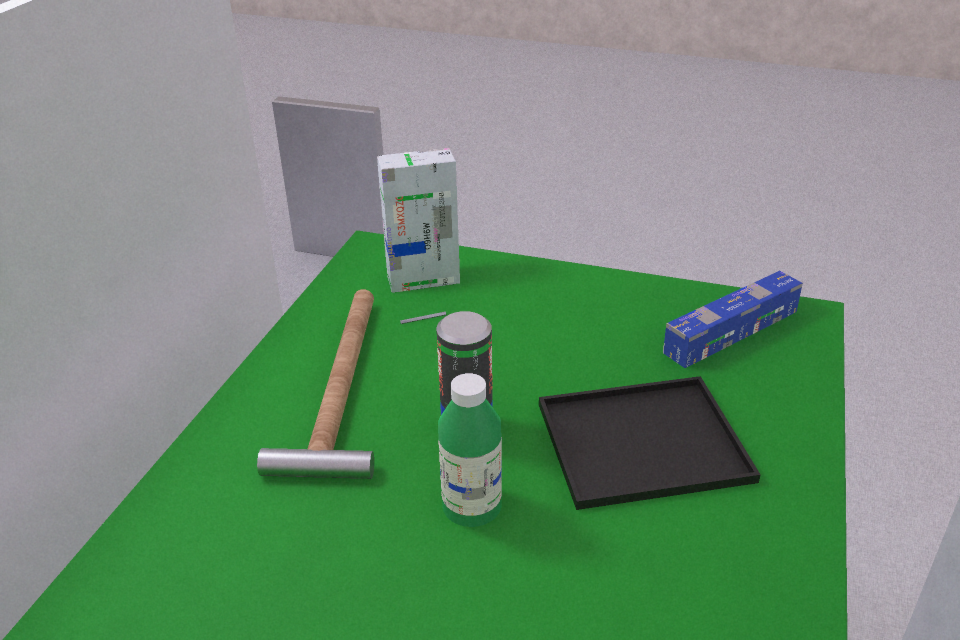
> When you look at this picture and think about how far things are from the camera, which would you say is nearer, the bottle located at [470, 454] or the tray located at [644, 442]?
the bottle
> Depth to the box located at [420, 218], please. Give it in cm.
about 111.5 cm
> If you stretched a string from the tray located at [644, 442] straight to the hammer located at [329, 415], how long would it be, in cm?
about 32.3 cm
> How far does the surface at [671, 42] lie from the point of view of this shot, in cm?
about 426.1 cm
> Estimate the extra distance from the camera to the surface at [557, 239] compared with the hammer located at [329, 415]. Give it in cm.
about 194.9 cm
